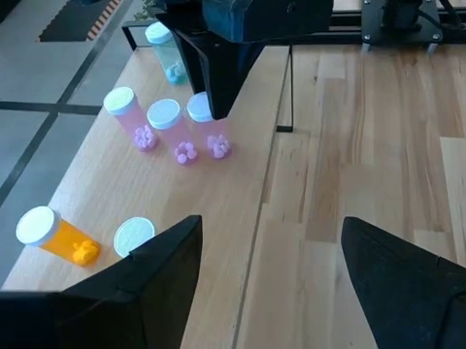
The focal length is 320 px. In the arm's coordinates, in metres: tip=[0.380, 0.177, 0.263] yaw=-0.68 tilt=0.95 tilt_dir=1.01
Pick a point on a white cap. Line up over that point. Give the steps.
White cap: at (164, 111)
Spot straight below the gripper: (302, 336)
Gap right in the picture ≈ -0.089 m
Gap up in the picture ≈ 0.136 m
Picture right, in the arm's axes = (cos(yaw), sin(yaw)) = (cos(-0.68), sin(-0.68)) = (0.778, -0.629)
Picture up, in the arm's axes = (-sin(yaw), cos(yaw)) = (0.629, 0.778)
Move = gap right × picture right + gap up × picture up = -0.089 × (0.778, -0.629) + 0.136 × (0.629, 0.778) = (0.016, 0.162) m
Goal = tip + move = (0.380, 0.177) + (0.016, 0.162) = (0.396, 0.339) m
Length of the move = √(0.016² + 0.162²) = 0.163 m
Lined up before the move (within 0.02 m)? 0.163 ≥ 0.02, so no
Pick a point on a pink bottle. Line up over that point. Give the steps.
Pink bottle: at (121, 105)
Spot straight below the gripper: (302, 336)
Gap right in the picture ≈ -0.129 m
Gap up in the picture ≈ 0.149 m
Picture right, in the arm's axes = (cos(yaw), sin(yaw)) = (cos(-0.68), sin(-0.68)) = (0.778, -0.629)
Picture up, in the arm's axes = (-sin(yaw), cos(yaw)) = (0.629, 0.778)
Move = gap right × picture right + gap up × picture up = -0.129 × (0.778, -0.629) + 0.149 × (0.629, 0.778) = (-0.007, 0.197) m
Goal = tip + move = (0.380, 0.177) + (-0.007, 0.197) = (0.373, 0.374) m
Length of the move = √((-0.007)² + 0.197²) = 0.197 m
Lined up before the move (within 0.02 m)? 0.197 ≥ 0.02, so no
